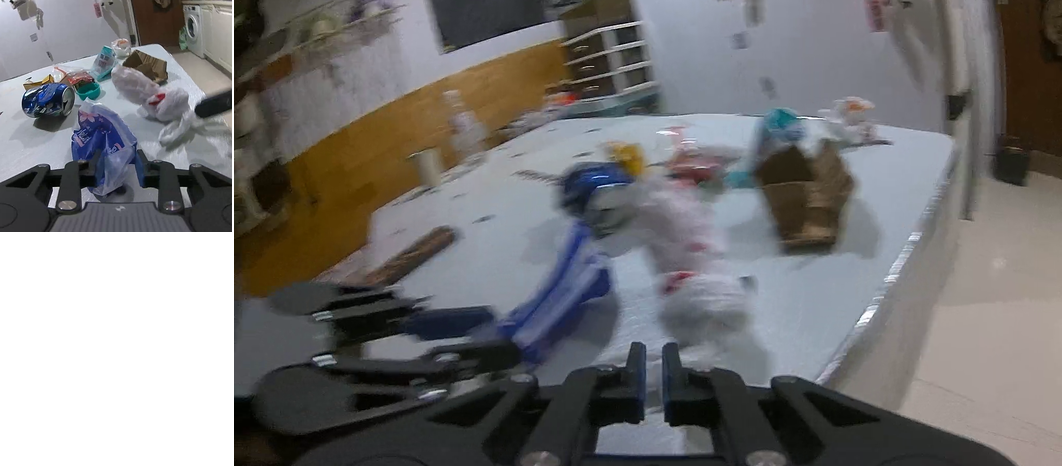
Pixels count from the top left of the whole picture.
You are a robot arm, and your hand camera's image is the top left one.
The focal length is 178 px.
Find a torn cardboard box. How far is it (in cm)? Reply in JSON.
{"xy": [149, 64], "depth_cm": 35.9}
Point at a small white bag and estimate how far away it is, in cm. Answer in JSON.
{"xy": [121, 45], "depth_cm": 57.7}
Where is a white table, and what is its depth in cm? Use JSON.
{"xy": [1, 141], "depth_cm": 30.8}
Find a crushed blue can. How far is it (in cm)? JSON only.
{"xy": [48, 100], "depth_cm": 29.4}
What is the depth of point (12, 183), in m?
0.074
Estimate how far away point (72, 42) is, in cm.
115.5
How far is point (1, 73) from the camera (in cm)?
126.0
